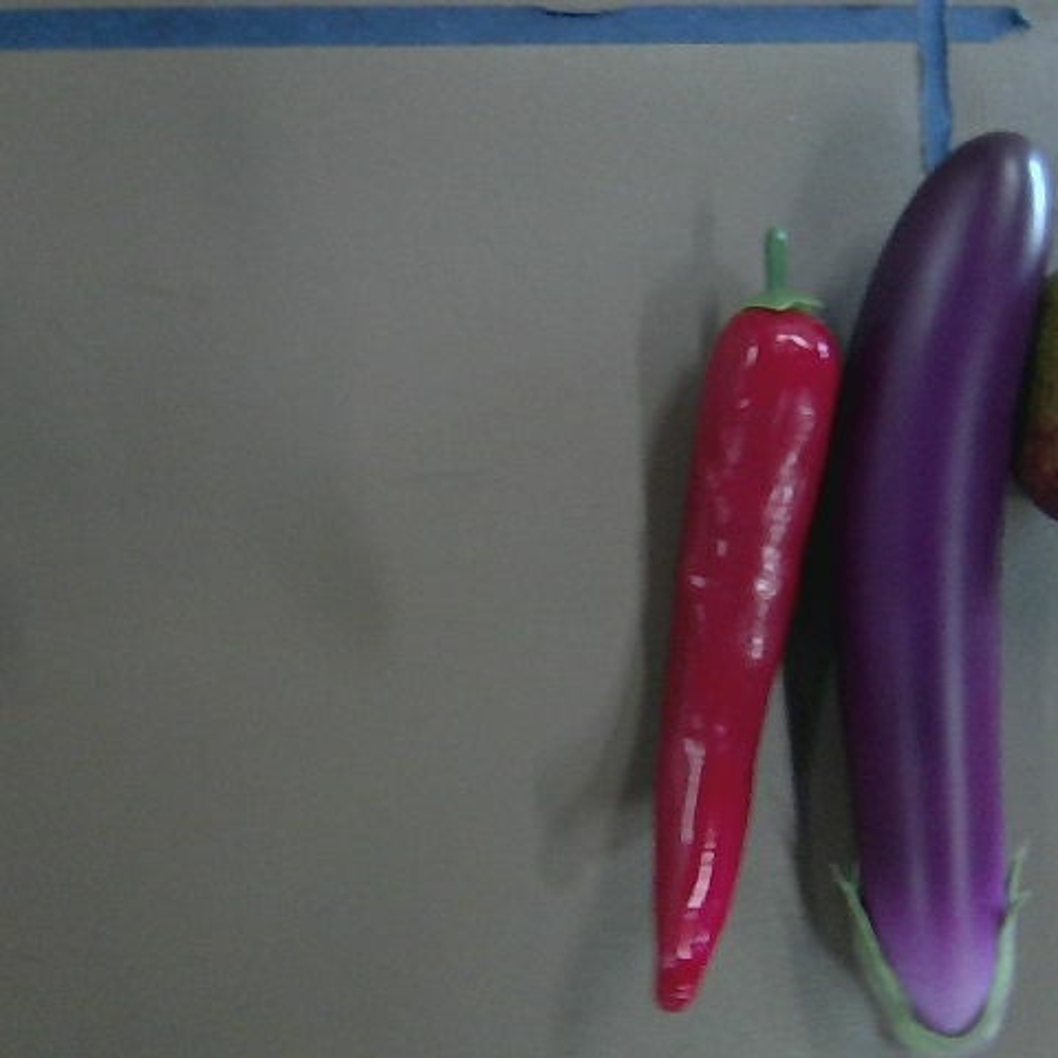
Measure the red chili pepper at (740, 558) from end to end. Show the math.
Real span: about 18.0 cm
Edges: (663, 1006), (786, 291)
Span in pixels = sqrt((786 - 663)^2 + (1006 - 291)^2) = 726 px
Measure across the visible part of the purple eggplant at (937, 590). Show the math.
Real span: about 3.9 cm
Edges: (841, 586), (1000, 594)
Span in pixels = sqrt((1000 - 841)^2 + (594 - 586)^2) = 159 px
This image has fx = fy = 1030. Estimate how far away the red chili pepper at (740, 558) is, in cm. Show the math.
Depth = focal length * real span / span in pixels = 1030 * 18.0 / 726 = 25.5 cm
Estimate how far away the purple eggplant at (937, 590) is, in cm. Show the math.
Depth = focal length * real span / span in pixels = 1030 * 3.9 / 159 = 25.3 cm
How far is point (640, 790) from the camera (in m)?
0.280
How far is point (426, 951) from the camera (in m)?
0.274
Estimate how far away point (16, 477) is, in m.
0.251
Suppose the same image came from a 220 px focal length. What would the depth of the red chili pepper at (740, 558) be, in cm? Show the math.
Depth = focal length * real span / span in pixels = 220 * 18.0 / 726 = 5.5 cm
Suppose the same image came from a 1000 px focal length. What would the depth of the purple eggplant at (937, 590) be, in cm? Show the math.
Depth = focal length * real span / span in pixels = 1000 * 3.9 / 159 = 24.5 cm
